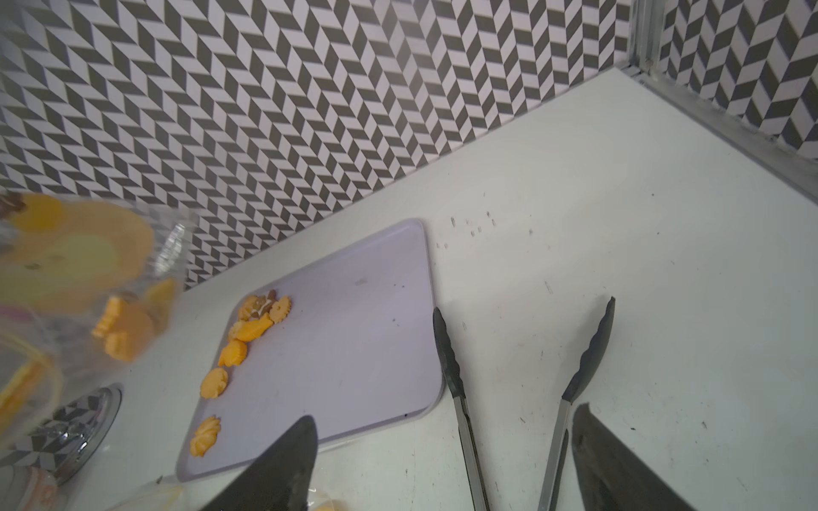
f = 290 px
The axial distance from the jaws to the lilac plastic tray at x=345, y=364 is 0.193 metres.
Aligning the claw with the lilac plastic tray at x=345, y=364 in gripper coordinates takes 0.093 metres left and 0.168 metres down.
